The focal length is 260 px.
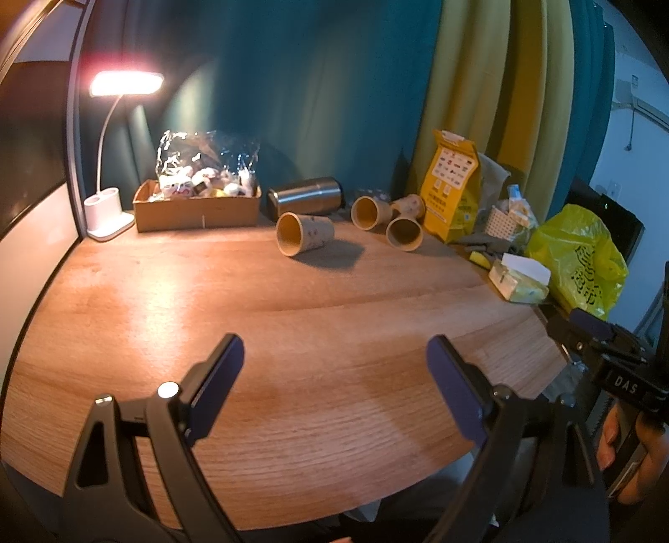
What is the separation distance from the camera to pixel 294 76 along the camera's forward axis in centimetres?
42.4

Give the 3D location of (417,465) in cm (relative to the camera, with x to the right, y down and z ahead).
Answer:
(7.8, 18.1, 18.0)

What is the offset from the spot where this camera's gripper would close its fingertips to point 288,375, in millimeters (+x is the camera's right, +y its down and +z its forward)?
(-45, 72, 115)

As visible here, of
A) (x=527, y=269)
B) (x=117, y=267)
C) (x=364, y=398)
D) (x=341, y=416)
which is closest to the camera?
(x=341, y=416)

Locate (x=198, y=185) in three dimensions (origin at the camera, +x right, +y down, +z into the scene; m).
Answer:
(-0.245, -0.156, 0.403)

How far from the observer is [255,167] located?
1.714ft

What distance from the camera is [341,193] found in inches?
21.90

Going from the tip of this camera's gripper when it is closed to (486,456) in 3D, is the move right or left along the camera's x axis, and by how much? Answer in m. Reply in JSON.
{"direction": "right", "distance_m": 0.040}

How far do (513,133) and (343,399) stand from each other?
85.7 centimetres

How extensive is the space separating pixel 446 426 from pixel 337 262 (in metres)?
0.305

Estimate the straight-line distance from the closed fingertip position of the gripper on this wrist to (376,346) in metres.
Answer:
0.186

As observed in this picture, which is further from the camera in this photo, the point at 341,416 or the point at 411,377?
the point at 411,377

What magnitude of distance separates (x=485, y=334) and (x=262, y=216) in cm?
48.4

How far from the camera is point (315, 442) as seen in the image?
0.626ft

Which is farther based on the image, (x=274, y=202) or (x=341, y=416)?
(x=274, y=202)

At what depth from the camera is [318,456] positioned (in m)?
0.180

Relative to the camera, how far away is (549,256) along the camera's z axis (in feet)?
1.328

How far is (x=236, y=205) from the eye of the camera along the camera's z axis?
1.459 ft

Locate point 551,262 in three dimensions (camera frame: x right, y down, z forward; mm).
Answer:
(465, -21, 401)

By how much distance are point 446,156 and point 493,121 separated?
0.936 ft

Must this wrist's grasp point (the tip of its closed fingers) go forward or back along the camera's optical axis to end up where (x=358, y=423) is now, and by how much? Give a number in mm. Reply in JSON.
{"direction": "forward", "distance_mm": 84}

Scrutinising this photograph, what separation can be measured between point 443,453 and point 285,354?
199 mm

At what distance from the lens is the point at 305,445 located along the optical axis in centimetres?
18.7

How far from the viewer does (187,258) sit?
363 mm

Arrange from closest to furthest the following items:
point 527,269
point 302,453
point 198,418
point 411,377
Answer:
point 198,418 → point 302,453 → point 411,377 → point 527,269

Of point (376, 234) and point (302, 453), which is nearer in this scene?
point (302, 453)

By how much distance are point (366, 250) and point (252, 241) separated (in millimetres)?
213
